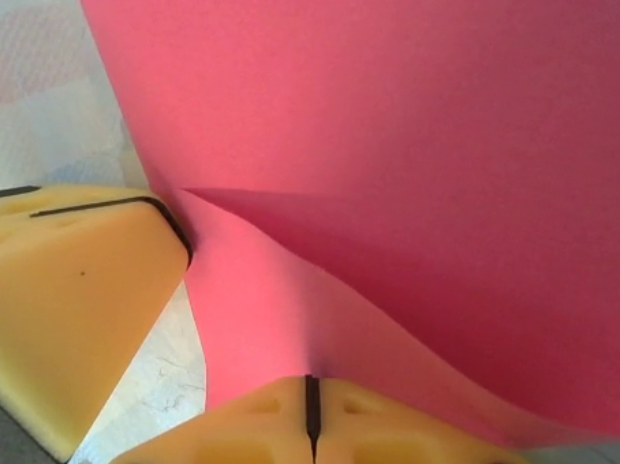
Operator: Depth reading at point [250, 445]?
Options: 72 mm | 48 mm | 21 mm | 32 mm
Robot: 72 mm
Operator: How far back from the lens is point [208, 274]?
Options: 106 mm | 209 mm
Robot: 106 mm
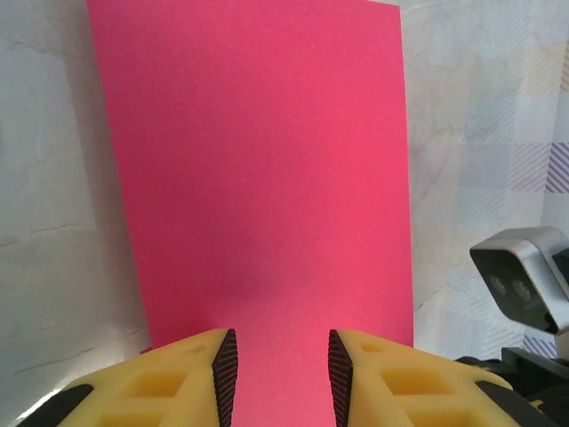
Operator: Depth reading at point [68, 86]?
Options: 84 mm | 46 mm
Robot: 84 mm
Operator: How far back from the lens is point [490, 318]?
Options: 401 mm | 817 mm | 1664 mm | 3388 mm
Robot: 401 mm
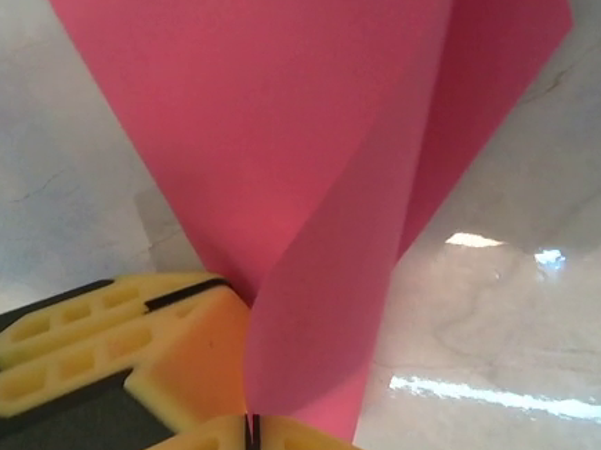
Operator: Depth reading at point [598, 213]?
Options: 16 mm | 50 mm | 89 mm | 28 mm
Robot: 89 mm
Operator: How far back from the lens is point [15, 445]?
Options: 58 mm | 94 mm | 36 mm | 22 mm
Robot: 94 mm
